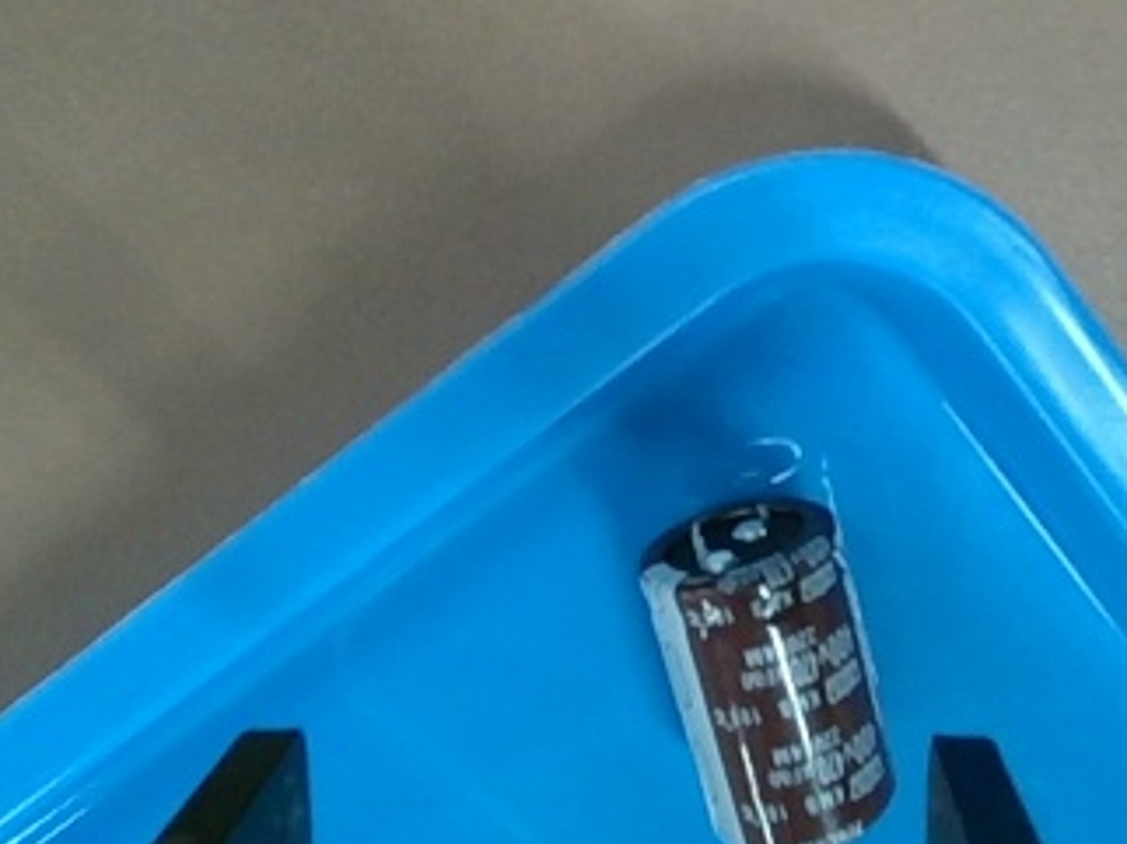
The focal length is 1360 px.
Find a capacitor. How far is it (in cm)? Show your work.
Pixel: (747, 586)
Opposite edges: (679, 705), (864, 653)
Apparent span = √((864 − 679)² + (705 − 653)²) = 192 px
Real span ≈ 2.8 cm
Distance = focal length × real span / apparent span = 1360 × 2.8 / 192 = 19.8 cm
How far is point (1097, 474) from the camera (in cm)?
18.3
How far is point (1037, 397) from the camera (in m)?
0.181
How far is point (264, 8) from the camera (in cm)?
20.2
